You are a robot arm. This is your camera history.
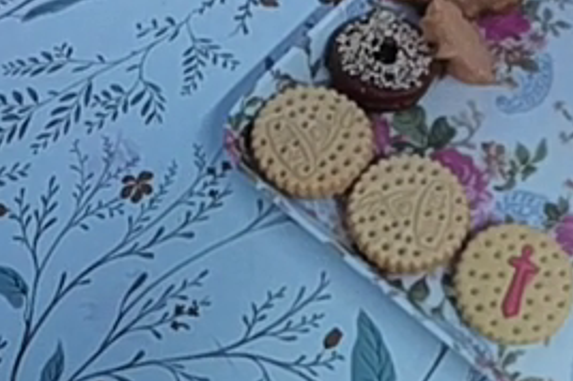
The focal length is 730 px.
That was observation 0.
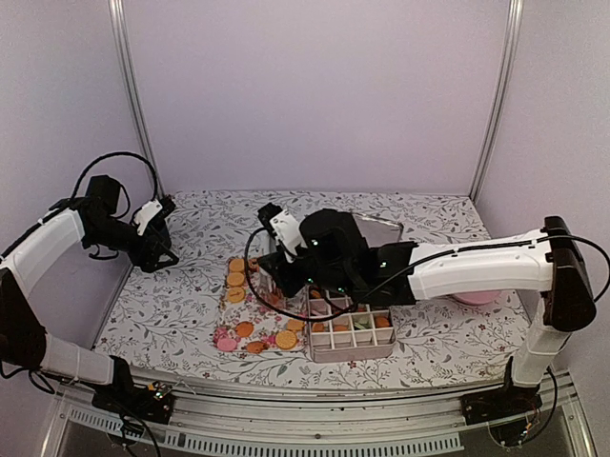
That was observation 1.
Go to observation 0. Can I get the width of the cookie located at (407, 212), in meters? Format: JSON {"result_m": 0.047}
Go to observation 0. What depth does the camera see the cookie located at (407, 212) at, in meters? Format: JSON {"result_m": 0.278}
